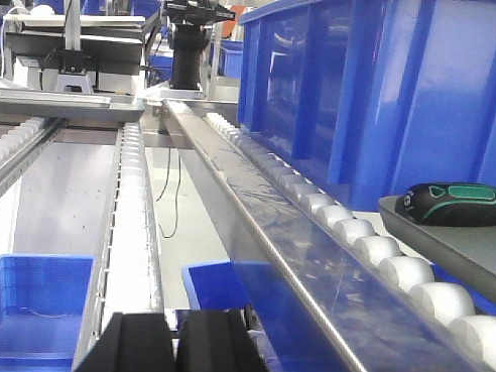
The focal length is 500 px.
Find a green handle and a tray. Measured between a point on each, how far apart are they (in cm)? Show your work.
Green handle: at (460, 202), depth ~ 34.5 cm
Tray: at (449, 237), depth ~ 32.8 cm
Difference across the image ~ 2.9 cm
Depth difference = 34.5 - 32.8 = 1.7 cm
Straight-line distance = sqrt(difference across the image**2 + depth difference**2) = sqrt(2.9**2 + 1.7**2) = 3.4 cm
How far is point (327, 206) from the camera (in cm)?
41.3
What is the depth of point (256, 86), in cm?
70.8
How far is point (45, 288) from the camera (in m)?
1.27
